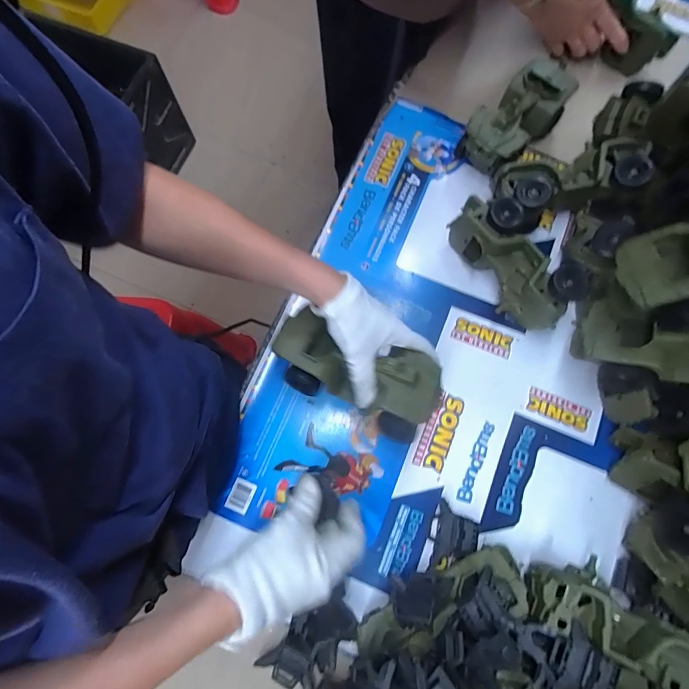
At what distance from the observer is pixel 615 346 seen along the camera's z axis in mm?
416

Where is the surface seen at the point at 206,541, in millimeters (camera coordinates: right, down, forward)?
(-158, 226, 469)

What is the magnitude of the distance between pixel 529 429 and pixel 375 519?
218 mm

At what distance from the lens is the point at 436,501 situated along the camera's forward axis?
0.482m

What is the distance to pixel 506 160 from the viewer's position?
21.17 inches

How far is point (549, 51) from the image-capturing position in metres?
0.646

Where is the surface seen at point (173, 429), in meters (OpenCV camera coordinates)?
(-0.136, 0.067, 0.325)

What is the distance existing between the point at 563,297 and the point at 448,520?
296mm

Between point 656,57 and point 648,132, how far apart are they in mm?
197

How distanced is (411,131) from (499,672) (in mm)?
684

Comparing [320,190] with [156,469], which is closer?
[156,469]

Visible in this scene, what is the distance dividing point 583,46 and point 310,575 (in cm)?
81.6

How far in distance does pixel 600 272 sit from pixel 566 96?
258 millimetres

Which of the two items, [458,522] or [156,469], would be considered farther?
[458,522]

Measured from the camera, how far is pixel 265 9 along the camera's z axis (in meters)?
1.597

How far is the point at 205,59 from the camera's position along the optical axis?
1683 millimetres

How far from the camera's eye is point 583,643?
0.397 metres

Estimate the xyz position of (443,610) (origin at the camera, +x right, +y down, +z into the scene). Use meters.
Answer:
(0.101, 0.272, 0.416)

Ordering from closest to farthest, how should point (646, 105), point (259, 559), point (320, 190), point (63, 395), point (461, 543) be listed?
point (63, 395) → point (259, 559) → point (461, 543) → point (646, 105) → point (320, 190)

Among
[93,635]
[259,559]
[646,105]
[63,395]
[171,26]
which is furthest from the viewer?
[171,26]

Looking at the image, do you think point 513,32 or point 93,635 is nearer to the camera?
point 93,635

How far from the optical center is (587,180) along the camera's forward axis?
0.512 metres

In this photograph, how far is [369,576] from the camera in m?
0.468
